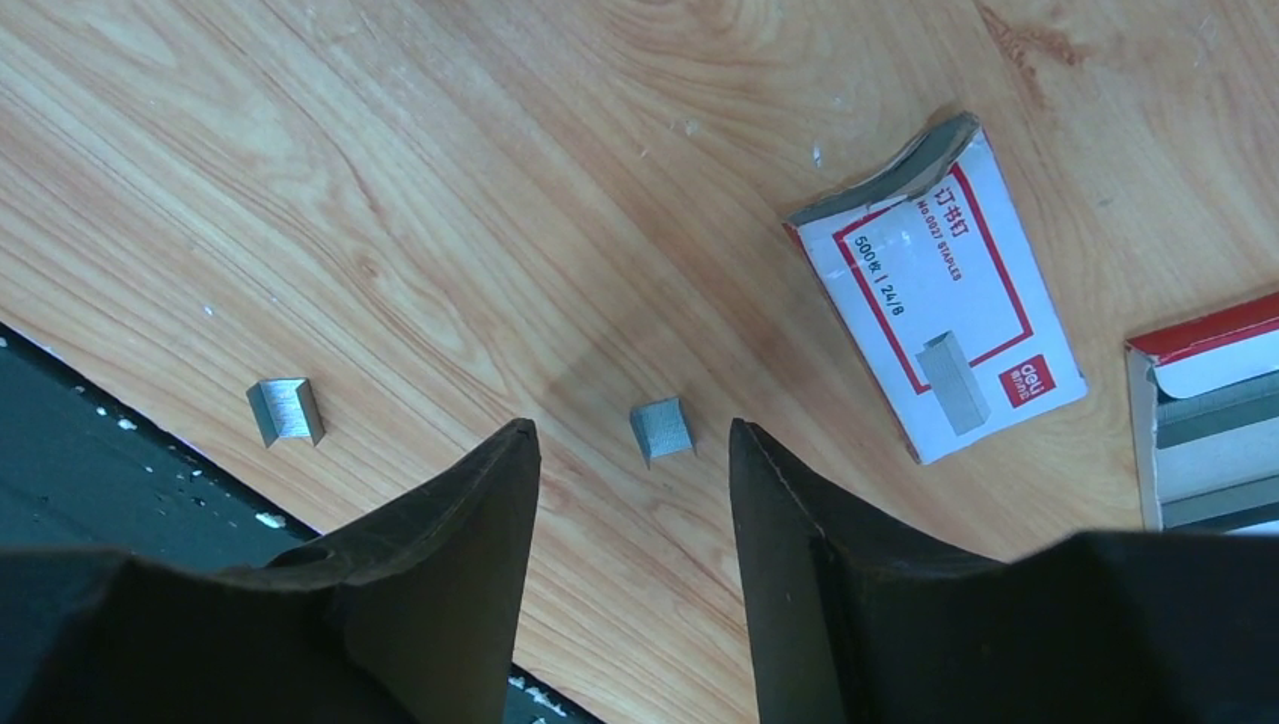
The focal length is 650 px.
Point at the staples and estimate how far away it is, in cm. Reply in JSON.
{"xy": [662, 430], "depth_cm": 16.1}
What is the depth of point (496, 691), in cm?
10.7
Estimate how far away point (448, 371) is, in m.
0.156
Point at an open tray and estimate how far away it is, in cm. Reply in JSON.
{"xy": [1208, 409], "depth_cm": 14.9}
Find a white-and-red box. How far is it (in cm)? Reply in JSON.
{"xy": [935, 288], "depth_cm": 13.2}
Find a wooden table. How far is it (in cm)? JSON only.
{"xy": [454, 181], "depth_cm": 13.7}
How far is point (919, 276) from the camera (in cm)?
13.1
